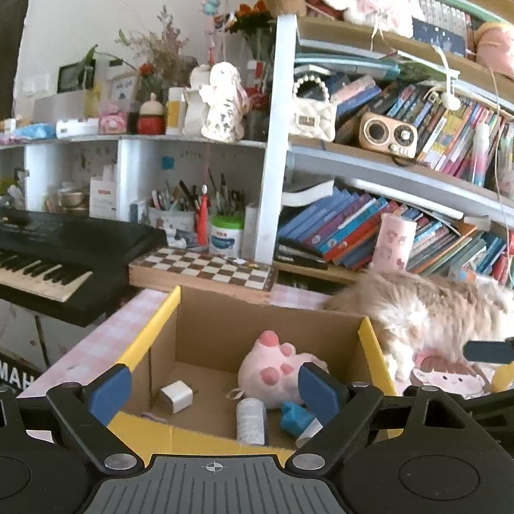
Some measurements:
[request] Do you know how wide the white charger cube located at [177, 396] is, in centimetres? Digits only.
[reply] 3.2
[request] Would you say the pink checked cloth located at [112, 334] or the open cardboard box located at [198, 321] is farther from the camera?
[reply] pink checked cloth
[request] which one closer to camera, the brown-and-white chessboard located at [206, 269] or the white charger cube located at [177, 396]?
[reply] white charger cube
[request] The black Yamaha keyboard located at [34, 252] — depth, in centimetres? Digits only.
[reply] 67.6
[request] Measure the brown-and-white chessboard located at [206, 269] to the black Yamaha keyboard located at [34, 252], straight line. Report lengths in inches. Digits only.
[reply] 16.6
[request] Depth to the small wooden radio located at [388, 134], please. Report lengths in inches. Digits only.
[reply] 21.3
